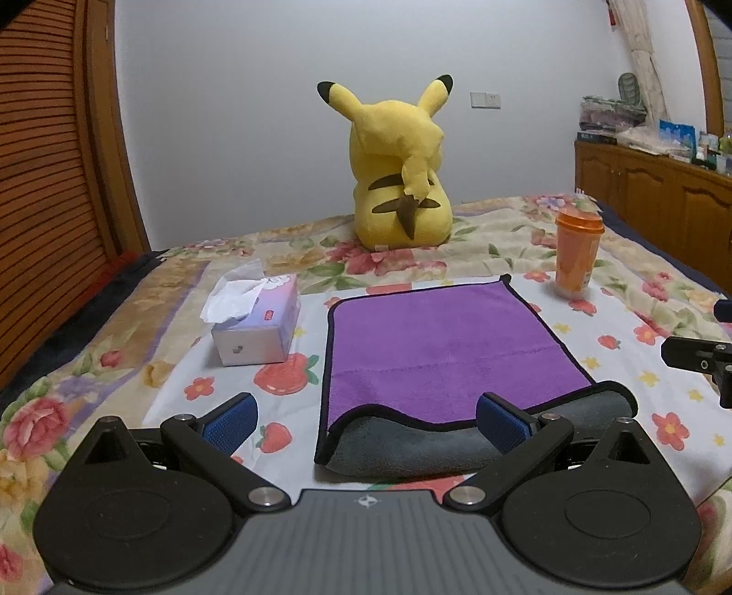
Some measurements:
<question>I need to know which of the floral bedcover located at x=503, y=238 and the tissue box located at x=256, y=325 is farther from the camera.
(1) the tissue box (2) the floral bedcover</question>
<answer>(2)</answer>
<question>I need to know which of the yellow plush toy located at x=398, y=174 and the orange lidded cup located at x=577, y=252 is farther from the camera.
(1) the yellow plush toy (2) the orange lidded cup</question>
<answer>(1)</answer>
<question>I need to know which of the grey underside located at x=411, y=445 and the towel located at x=438, y=339 is farther from the camera.
(1) the grey underside (2) the towel</question>
<answer>(2)</answer>
<question>I need to know which of pixel x=371, y=152 and pixel x=580, y=148 is farther from the camera.
(1) pixel x=580, y=148 (2) pixel x=371, y=152</question>
<answer>(1)</answer>
